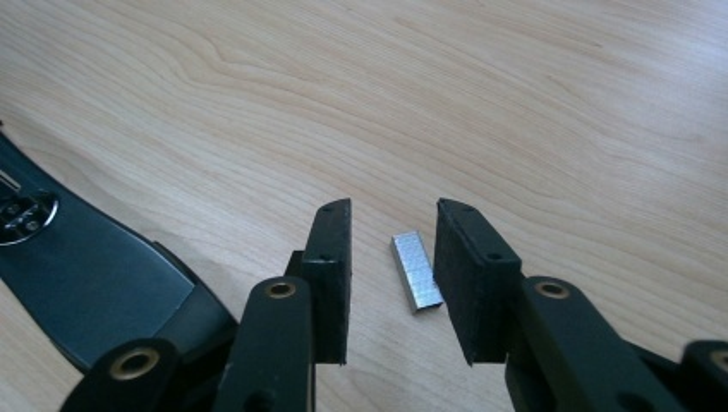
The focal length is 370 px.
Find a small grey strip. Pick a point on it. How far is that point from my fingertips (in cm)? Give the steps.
Where the fingertips would meet: pixel (392, 227), depth: about 11.2 cm
Small grey strip: pixel (407, 248), depth: about 16.8 cm
Forward = object depth - fingertip depth = 16.8 - 11.2 = 5.6 cm
Right of the fingertips: about 1.1 cm
Down from the fingertips: about 1.3 cm
Distance = sqrt(forward^2 + right^2 + down^2) = sqrt(5.6^2 + 1.1^2 + 1.3^2) = 5.9 cm
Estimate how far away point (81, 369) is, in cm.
13.3
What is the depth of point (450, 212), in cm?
9.5
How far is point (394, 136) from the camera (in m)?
0.216
